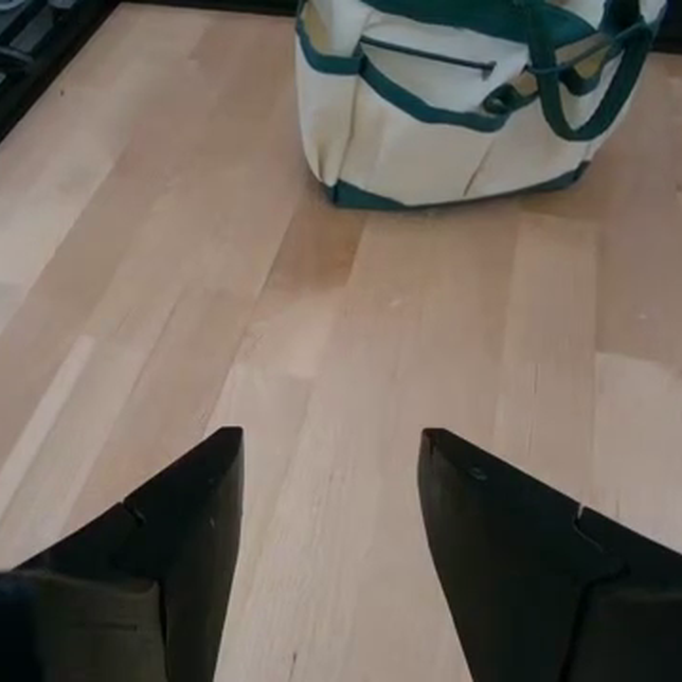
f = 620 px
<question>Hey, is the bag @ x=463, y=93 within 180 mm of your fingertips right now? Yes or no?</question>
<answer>no</answer>
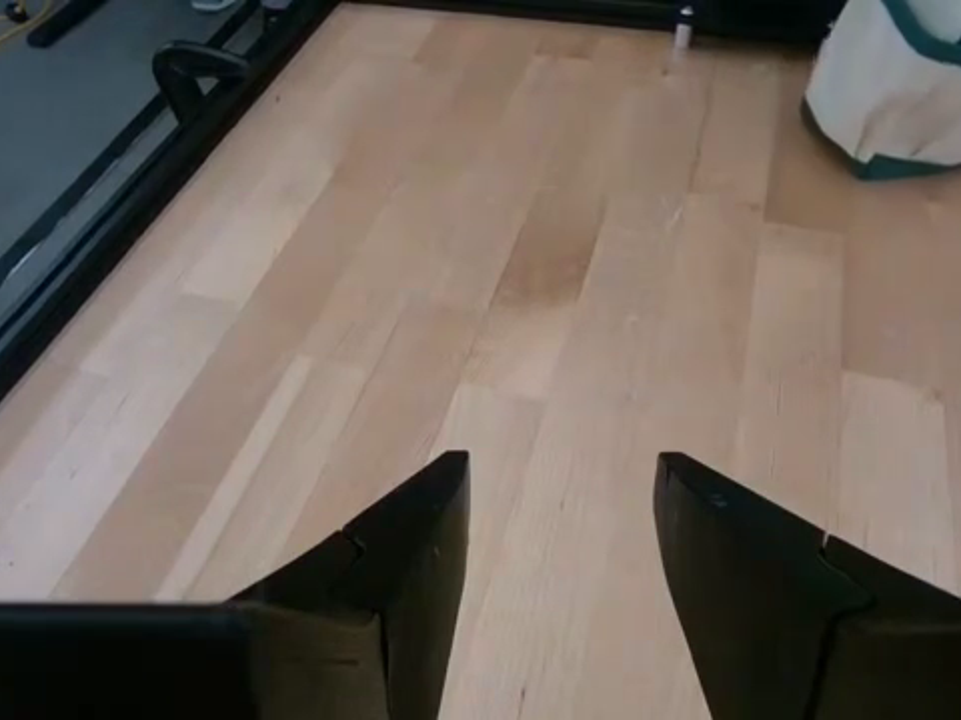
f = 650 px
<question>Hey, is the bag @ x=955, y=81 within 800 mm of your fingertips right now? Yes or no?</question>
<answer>yes</answer>
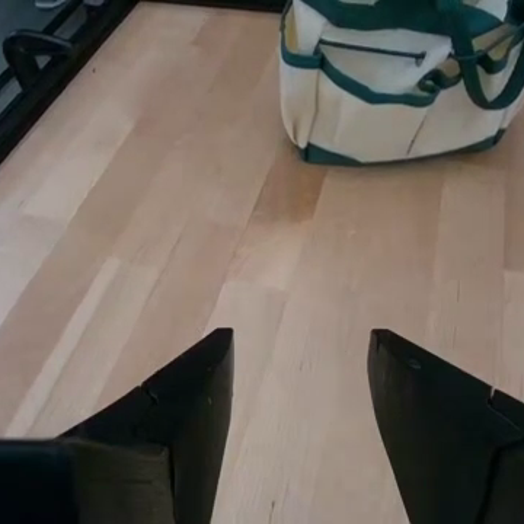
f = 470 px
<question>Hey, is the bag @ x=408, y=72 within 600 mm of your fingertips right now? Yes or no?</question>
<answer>yes</answer>
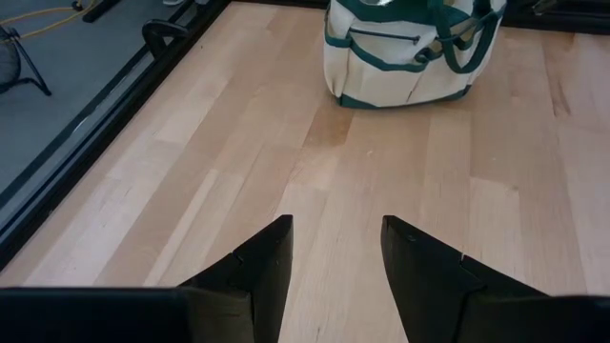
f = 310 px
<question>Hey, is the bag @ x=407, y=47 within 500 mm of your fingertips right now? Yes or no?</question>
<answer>yes</answer>
